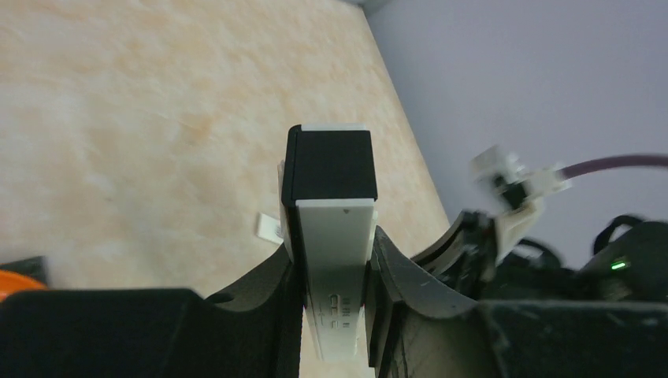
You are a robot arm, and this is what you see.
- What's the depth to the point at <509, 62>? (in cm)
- The camera sees the point at <509, 62> at a depth of 70.8 cm.
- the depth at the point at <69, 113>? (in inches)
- The camera sees the point at <69, 113> at a depth of 11.1 in.
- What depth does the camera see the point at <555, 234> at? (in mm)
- The depth of the point at <555, 234> is 732 mm.
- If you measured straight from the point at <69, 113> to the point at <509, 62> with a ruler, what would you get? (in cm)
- The point at <509, 62> lies at a distance from the point at <69, 113> of about 74.9 cm.
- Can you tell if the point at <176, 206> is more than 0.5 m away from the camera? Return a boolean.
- False
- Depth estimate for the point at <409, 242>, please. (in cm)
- The point at <409, 242> sits 63.3 cm from the camera.
